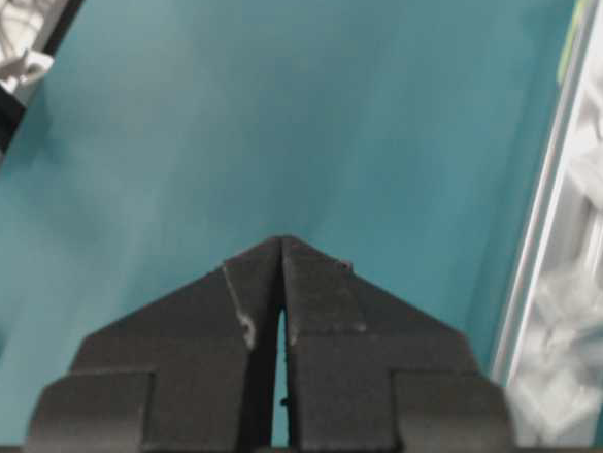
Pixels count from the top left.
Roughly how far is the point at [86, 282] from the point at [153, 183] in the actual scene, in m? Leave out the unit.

0.05

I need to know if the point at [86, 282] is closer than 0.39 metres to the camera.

Yes.

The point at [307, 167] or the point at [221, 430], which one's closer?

point at [221, 430]

